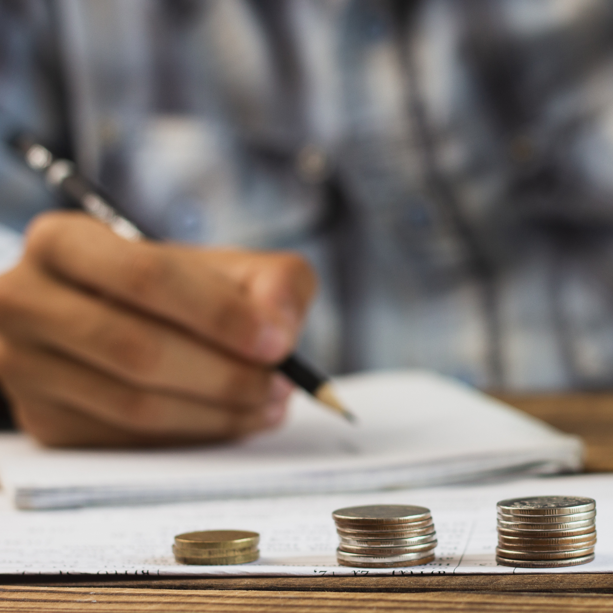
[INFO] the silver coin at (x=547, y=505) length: 2.4 cm
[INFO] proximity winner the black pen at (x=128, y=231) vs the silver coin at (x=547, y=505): The silver coin
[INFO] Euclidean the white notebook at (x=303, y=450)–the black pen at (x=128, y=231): 13.4 cm
